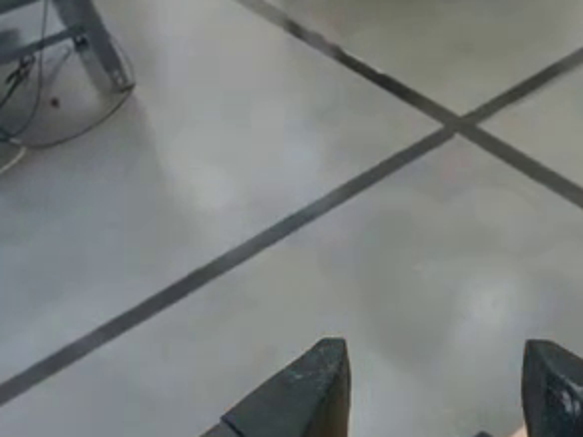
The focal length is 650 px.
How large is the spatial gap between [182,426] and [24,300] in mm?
772

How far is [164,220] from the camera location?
7.258 ft

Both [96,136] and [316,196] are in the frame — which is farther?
[96,136]

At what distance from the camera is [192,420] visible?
158.7cm

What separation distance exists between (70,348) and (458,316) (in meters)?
1.073

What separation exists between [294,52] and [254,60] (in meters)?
0.179

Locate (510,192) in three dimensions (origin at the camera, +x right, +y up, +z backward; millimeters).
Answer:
(669, 81, -1913)

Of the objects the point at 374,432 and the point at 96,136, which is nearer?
the point at 374,432

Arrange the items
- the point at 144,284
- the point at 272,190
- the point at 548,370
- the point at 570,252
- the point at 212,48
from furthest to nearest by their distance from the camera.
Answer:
the point at 212,48, the point at 272,190, the point at 144,284, the point at 570,252, the point at 548,370

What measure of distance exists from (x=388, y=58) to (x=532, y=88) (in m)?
0.641

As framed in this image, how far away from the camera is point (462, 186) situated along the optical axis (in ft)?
6.502

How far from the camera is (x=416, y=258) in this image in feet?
5.902

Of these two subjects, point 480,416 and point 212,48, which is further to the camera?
point 212,48

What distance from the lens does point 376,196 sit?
2.046m

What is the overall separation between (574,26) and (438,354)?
1696 millimetres

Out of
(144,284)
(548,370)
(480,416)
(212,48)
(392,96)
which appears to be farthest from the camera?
(212,48)

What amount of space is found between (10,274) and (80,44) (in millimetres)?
1389

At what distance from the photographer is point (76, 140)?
8.955 feet

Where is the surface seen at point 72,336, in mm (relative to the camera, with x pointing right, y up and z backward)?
(-608, -336, -1907)

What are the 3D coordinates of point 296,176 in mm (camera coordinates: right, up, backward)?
(25, 140, -2226)

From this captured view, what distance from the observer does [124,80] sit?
296.4 cm

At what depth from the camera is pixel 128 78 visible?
2.971 meters

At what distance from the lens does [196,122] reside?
2.635m
